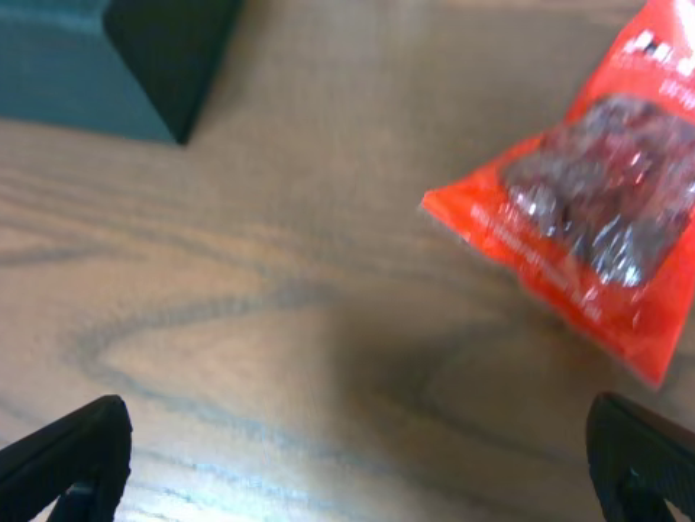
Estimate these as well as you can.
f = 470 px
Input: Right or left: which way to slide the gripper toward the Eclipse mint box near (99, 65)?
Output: left
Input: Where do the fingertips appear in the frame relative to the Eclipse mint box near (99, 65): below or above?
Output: below
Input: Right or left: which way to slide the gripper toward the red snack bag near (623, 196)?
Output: right
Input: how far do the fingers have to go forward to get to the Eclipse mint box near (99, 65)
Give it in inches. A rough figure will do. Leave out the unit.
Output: 5
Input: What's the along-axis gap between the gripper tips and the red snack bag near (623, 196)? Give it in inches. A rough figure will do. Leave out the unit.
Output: 4
